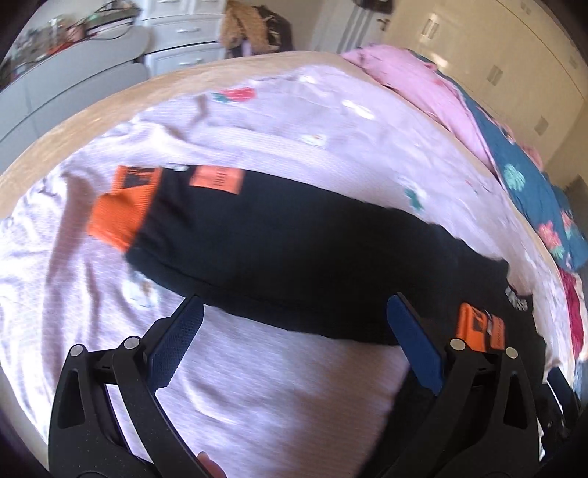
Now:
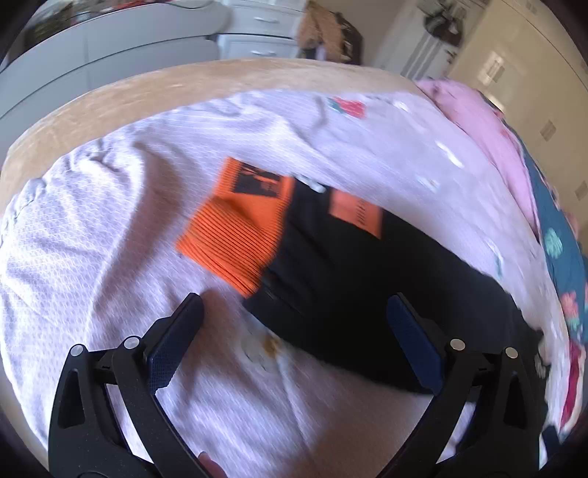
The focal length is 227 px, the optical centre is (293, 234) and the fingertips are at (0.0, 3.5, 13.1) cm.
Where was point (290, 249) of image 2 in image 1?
[153, 215]
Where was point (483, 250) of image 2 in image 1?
[384, 186]
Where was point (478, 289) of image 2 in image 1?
[380, 223]
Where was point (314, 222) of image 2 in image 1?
[177, 193]
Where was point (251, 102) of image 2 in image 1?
[139, 119]
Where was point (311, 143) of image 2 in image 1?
[183, 136]
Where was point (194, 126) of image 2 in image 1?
[101, 150]
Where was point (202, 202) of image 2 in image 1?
[100, 200]
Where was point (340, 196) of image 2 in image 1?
[201, 170]
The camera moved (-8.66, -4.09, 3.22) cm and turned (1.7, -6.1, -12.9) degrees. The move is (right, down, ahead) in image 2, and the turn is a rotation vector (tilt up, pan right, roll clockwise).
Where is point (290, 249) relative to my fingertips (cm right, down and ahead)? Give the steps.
Match in image 1: (153, 215)
Lens distortion: too large to triangulate
Depth ≈ 13.7 cm
Right of the camera = (x - centre x) · depth / focal length = (290 - 293) · 13.7 / 227 = -0.2 cm
Down from the camera = (y - centre y) · depth / focal length = (249 - 234) · 13.7 / 227 = 0.9 cm
Offset = (right, down, depth) - fingertips = (-0.2, 0.9, 13.7) - (0.0, 3.5, 13.1) = (-0.2, -2.6, 0.6) cm
Would the fingertips close on that exact spot? no
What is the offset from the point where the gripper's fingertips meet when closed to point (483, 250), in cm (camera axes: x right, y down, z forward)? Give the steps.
Match in image 1: (384, 186)
Lens distortion: too large to triangulate
Depth ≈ 20.0 cm
Right of the camera ≈ 22.7 cm
Down from the camera ≈ 2.0 cm
Offset = (right, down, depth) - fingertips = (22.7, 2.0, 20.0) - (0.0, 3.5, 13.1) = (22.7, -1.5, 6.9) cm
Would the fingertips close on that exact spot? no
